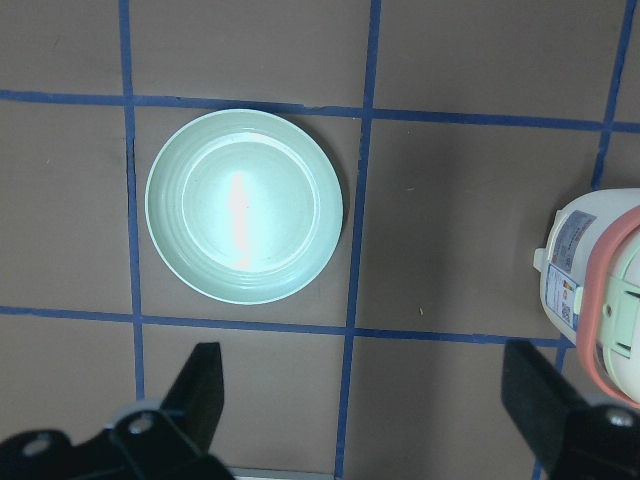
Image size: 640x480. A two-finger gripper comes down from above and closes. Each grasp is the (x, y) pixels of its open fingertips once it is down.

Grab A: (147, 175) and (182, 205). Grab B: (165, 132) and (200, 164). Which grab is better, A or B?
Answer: B

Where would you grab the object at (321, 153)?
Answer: [[186, 114], [210, 152]]

